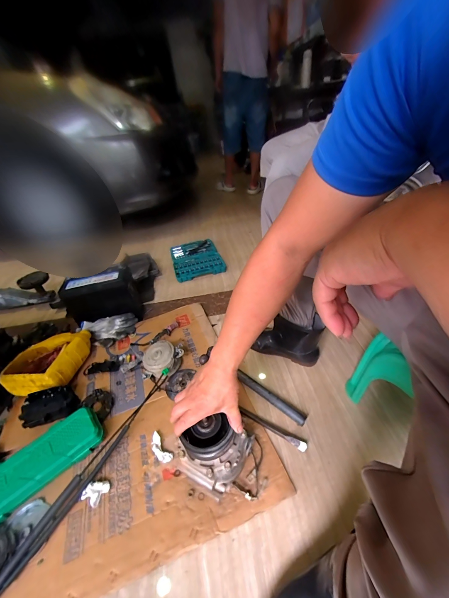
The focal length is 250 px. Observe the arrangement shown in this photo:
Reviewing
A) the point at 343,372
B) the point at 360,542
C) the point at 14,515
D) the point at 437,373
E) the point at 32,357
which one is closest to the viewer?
the point at 360,542

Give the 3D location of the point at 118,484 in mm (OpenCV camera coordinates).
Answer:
(-228, 401, 538)

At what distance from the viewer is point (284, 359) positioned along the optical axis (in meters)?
0.770

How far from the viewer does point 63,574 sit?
0.436m

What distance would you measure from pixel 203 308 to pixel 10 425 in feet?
2.157

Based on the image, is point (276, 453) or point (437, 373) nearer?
point (437, 373)

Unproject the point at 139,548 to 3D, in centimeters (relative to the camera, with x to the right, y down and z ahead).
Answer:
(-15.5, 45.4, 45.4)

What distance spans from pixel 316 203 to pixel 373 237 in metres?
0.172

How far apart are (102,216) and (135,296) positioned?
0.926m

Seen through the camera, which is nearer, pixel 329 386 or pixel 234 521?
pixel 234 521

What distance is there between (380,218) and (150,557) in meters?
0.626

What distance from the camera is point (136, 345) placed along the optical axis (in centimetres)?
83.4

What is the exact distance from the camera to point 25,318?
1098mm

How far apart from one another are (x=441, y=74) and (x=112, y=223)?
189.2cm

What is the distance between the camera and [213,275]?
1.233 metres

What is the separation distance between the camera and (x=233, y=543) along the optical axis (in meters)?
0.459

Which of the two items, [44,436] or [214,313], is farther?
[214,313]

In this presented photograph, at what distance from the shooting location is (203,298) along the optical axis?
108.9 centimetres

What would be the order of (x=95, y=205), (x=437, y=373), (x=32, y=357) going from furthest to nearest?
1. (x=95, y=205)
2. (x=32, y=357)
3. (x=437, y=373)

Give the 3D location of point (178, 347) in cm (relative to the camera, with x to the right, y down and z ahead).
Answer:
(-14.0, 14.9, 76.0)

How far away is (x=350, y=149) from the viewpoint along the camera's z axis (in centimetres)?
25.2

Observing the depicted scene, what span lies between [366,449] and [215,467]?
1.126ft

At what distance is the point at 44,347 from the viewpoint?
2.689 ft
